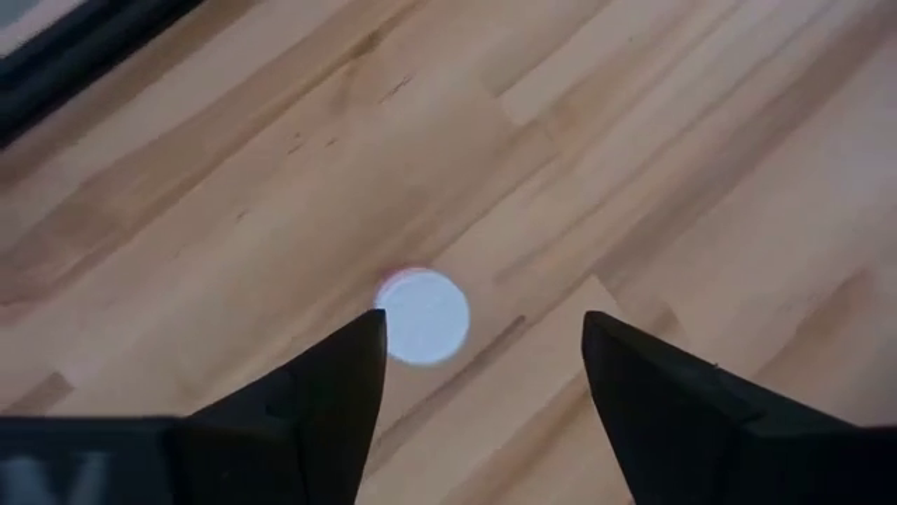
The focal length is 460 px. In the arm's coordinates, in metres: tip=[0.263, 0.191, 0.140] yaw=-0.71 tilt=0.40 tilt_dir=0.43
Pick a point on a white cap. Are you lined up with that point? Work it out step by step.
White cap: at (423, 316)
Going straight down, the gripper lands at: (444, 306)
Offset right in the picture ≈ -0.009 m
Offset up in the picture ≈ -0.004 m
Picture right, in the arm's axes = (cos(yaw), sin(yaw)) = (cos(-0.71), sin(-0.71)) = (0.758, -0.652)
Picture up, in the arm's axes = (-sin(yaw), cos(yaw)) = (0.652, 0.758)
Move = offset right · picture right + offset up · picture up = -0.009 · (0.758, -0.652) + (-0.004) · (0.652, 0.758) = (-0.009, 0.003) m
Target = tip + move = (0.263, 0.191) + (-0.009, 0.003) = (0.254, 0.194) m
Distance to move = √((-0.009)² + 0.003²) = 0.009 m
Lined up (within 0.02 m)? 0.009 < 0.02, so yes
